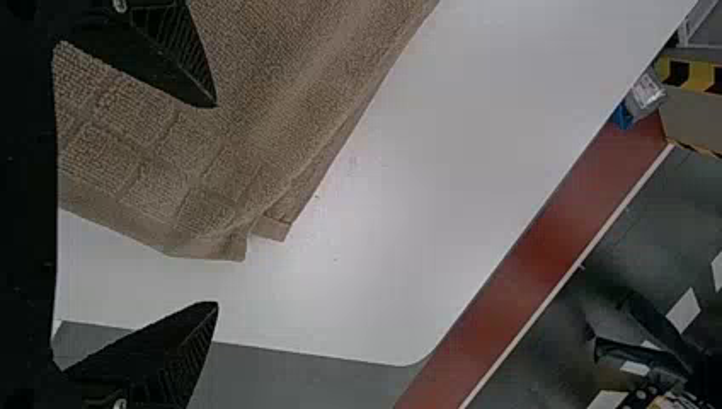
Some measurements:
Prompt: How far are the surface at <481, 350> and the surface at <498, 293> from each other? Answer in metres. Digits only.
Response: 0.54

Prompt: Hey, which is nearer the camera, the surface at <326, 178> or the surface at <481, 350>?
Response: surface at <326, 178>

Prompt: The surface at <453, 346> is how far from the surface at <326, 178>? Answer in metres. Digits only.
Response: 2.37

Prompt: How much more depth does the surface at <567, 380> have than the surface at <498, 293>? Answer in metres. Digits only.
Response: 1.78

